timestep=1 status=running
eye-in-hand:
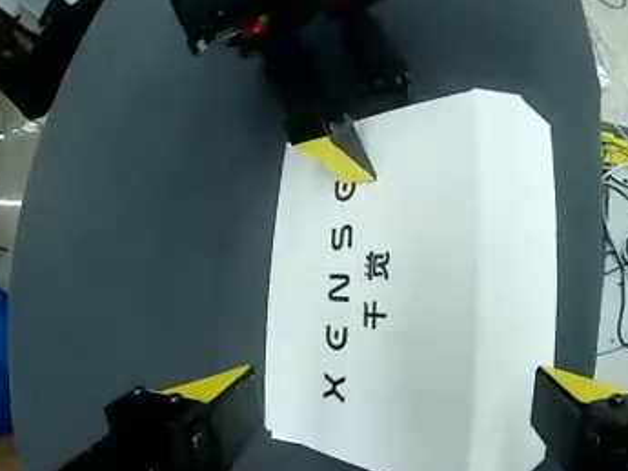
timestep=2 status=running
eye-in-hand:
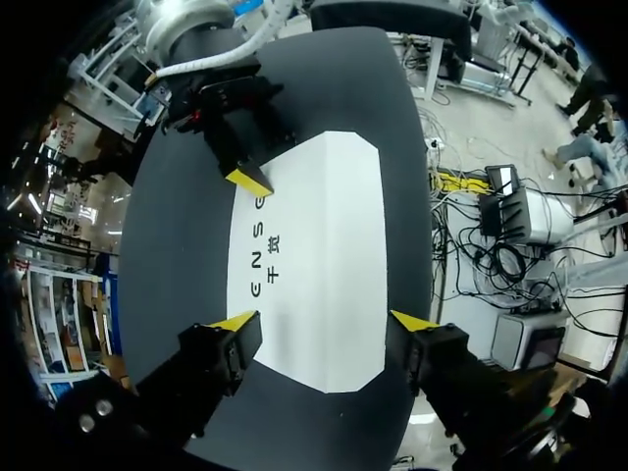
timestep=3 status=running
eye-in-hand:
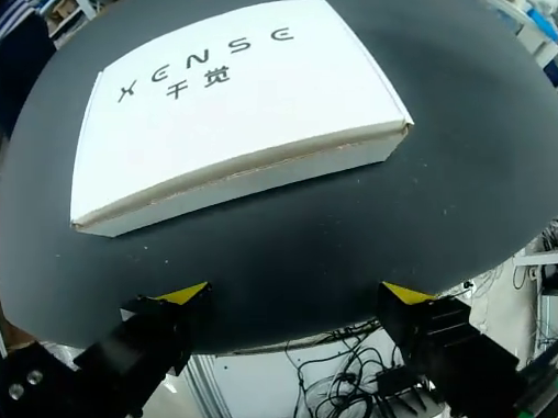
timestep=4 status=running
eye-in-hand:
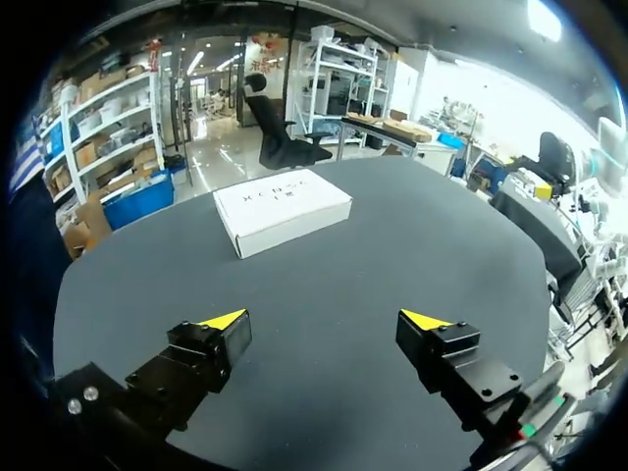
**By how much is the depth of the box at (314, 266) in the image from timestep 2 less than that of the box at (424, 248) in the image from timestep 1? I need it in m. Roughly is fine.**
0.03

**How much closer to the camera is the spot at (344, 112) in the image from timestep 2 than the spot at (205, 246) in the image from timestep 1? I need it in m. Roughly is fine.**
0.06

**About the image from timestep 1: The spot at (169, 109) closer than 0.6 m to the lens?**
yes

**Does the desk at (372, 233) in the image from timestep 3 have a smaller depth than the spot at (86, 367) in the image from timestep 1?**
yes

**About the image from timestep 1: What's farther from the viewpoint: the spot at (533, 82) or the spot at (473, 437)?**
spot at (533, 82)

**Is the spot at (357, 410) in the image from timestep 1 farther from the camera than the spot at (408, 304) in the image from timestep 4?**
no

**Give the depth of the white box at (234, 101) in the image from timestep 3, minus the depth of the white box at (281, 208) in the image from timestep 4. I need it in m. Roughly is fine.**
-0.21

